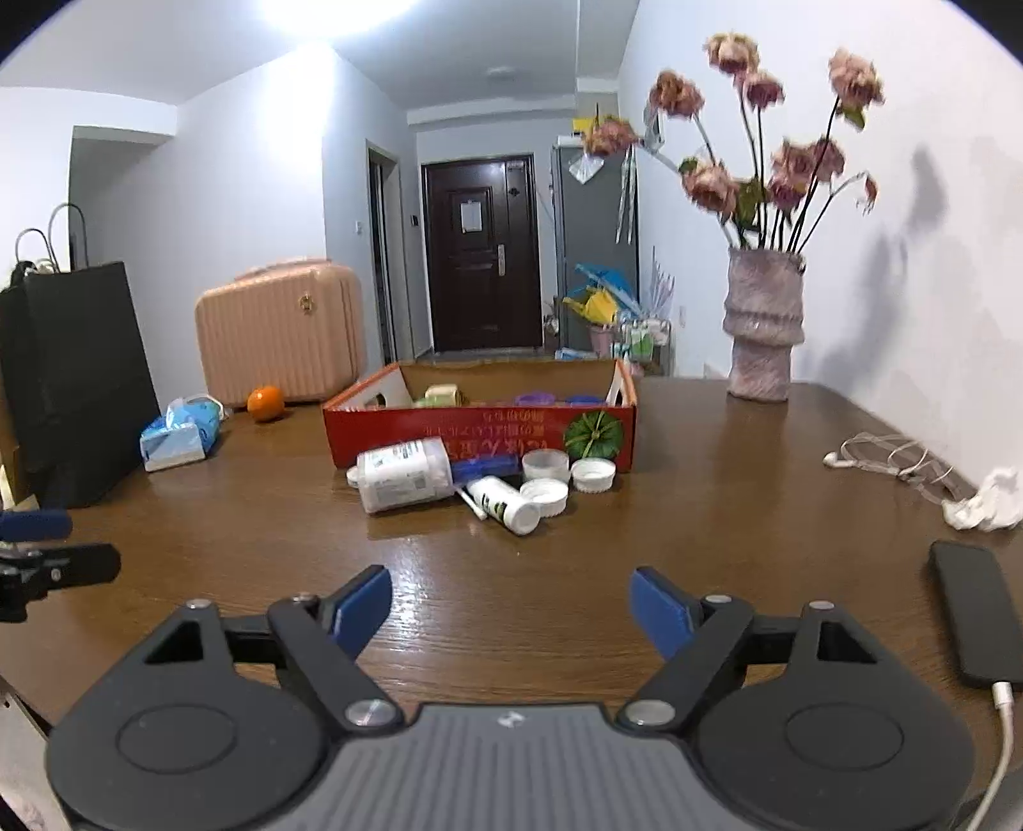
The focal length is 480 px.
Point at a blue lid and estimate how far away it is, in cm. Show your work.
Position in the image: (467, 472)
Opposite edges: (452, 475), (518, 461)
Size in the image = sqrt((518 - 452)^2 + (475 - 461)^2) = 67 px
True size: about 6.1 cm
Distance from the camera = focal length * true size / size in the image = 480 * 6.1 / 67 = 43.7 cm
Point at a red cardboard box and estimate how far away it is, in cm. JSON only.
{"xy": [488, 425], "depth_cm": 46.4}
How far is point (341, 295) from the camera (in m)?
0.735
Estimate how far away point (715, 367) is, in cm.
153.7
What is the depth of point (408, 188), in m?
4.105
